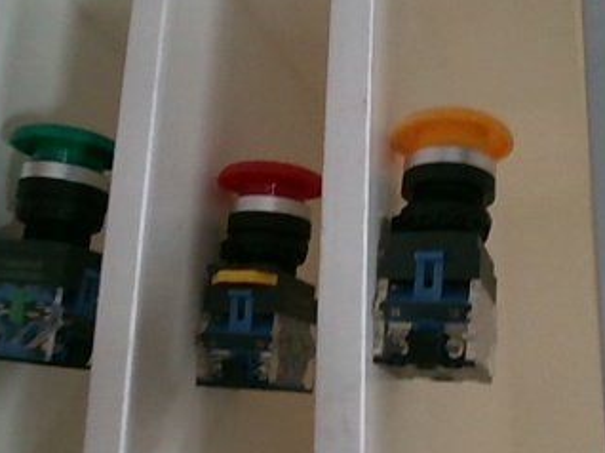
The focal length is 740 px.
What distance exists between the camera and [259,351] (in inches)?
9.27

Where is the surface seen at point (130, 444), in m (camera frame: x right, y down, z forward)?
(-0.046, 0.059, 0.198)

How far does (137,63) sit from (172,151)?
2.7 centimetres

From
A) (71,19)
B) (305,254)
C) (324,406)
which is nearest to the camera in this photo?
(324,406)

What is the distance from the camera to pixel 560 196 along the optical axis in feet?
0.807

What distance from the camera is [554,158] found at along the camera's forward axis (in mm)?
251

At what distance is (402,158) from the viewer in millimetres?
230

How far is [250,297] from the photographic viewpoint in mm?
239

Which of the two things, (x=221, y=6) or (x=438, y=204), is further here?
(x=221, y=6)

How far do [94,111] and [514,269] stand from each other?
0.173m

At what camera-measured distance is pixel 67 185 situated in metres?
0.246

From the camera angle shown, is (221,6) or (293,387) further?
(221,6)

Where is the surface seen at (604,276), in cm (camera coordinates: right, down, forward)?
(6.3, 1.0, 14.9)

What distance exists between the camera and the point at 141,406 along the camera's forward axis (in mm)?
205

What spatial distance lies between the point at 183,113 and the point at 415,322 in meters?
0.100

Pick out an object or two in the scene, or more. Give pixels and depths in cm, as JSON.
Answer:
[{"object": "green-capped button", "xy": [46, 257], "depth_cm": 24.0}, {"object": "red-capped button", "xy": [259, 278], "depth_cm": 23.8}]

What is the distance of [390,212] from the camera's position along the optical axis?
0.734 feet

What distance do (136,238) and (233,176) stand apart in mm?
53
